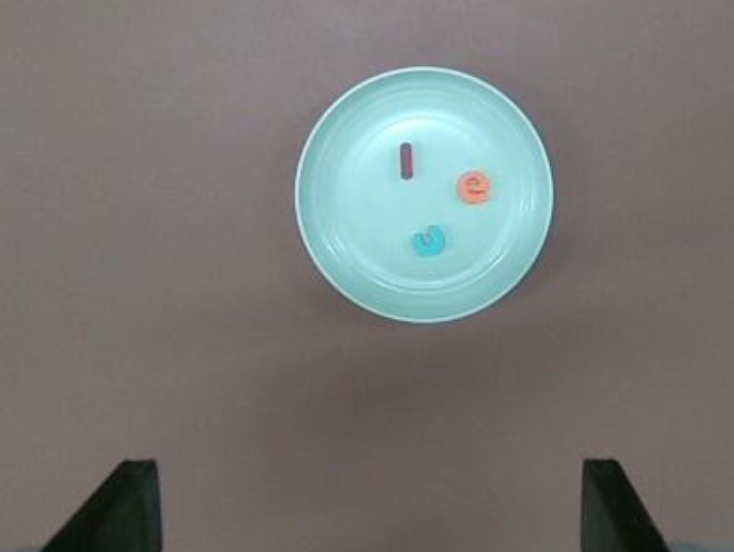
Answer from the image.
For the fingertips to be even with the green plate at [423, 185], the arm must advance 406 mm.
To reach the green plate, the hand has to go right.
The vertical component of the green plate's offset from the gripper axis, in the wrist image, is 41 mm up.
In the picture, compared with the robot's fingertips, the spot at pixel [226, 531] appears lower.
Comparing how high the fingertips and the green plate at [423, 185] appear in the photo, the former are lower.
